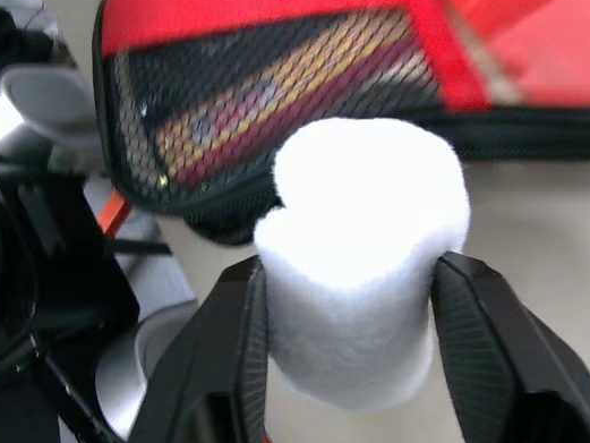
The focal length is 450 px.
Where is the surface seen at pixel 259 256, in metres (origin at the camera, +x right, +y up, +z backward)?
(-0.007, -0.007, -0.089)

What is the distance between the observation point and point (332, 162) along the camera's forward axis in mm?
94

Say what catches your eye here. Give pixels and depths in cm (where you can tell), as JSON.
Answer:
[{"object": "paddle", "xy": [287, 92]}, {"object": "white pom-pom", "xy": [362, 245], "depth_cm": 8.1}]

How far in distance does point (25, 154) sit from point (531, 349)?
14.67 inches

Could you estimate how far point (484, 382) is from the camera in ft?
0.223

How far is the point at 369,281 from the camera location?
0.264ft

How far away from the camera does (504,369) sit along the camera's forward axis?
63 mm

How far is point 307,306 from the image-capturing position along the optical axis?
84 mm

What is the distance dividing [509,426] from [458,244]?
0.135 feet

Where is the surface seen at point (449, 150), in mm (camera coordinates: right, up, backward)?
(33, 15, -96)

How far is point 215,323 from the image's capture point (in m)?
0.071

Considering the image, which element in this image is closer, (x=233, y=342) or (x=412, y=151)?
(x=233, y=342)

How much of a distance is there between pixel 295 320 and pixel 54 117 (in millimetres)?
335

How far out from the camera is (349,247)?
8.1 cm

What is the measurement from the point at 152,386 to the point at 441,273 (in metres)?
0.056

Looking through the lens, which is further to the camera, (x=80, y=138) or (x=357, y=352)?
(x=80, y=138)

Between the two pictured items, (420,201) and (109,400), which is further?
(109,400)

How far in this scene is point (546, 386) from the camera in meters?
0.060
